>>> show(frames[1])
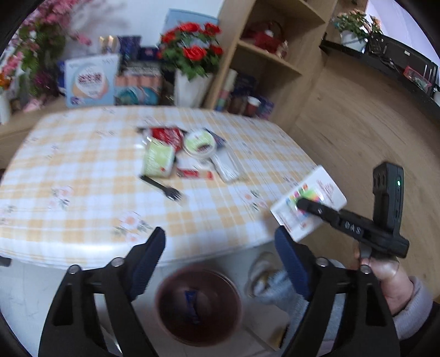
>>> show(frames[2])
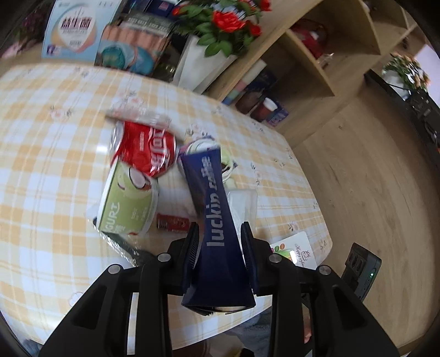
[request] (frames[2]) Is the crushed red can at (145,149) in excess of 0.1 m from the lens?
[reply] Yes
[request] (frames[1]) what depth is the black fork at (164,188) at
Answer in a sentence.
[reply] That's 0.343 m.
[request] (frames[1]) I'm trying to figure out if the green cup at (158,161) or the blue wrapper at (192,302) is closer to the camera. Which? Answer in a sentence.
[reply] It looks like the green cup is nearer.
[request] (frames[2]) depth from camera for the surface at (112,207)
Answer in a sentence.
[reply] I'd estimate 0.129 m.
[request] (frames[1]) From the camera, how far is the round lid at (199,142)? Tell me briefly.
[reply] 0.443 m from the camera.
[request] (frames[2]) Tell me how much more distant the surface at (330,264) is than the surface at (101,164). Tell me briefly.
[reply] Close to 0.393 m.
